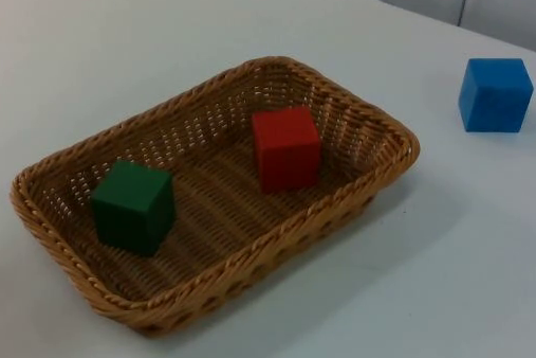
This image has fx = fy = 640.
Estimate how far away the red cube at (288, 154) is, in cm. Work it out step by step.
Actual span ≈ 6.8 cm
Endpoints: (282, 110), (294, 188)
Apparent span = √((294 - 282)² + (188 - 110)²) = 79 px
Depth = focal length × actual span / apparent span = 640 × 6.8 / 79 = 55.1 cm
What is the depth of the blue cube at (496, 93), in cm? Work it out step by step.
Actual span ≈ 6.6 cm
Endpoints: (495, 132), (497, 60)
Apparent span = √((497 - 495)² + (132 - 60)²) = 72 px
Depth = focal length × actual span / apparent span = 640 × 6.6 / 72 = 58.7 cm
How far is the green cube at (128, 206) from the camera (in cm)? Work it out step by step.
Actual span ≈ 7.1 cm
Endpoints: (92, 197), (174, 218)
Apparent span = √((174 - 92)² + (218 - 197)²) = 85 px
Depth = focal length × actual span / apparent span = 640 × 7.1 / 85 = 53.5 cm
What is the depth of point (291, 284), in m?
0.50
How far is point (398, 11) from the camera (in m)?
0.78
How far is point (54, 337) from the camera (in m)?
0.48
